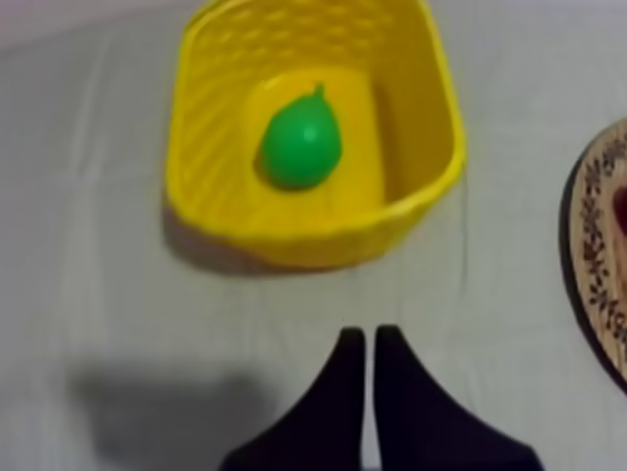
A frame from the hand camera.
I'm curious, is the green pear seen at (299, 137) wider than 20 cm? (Y/N) -> N
Compared to the green pear seen at (299, 137), which way vertically is the yellow basket seen at (318, 238) in the image, down or up? -> down
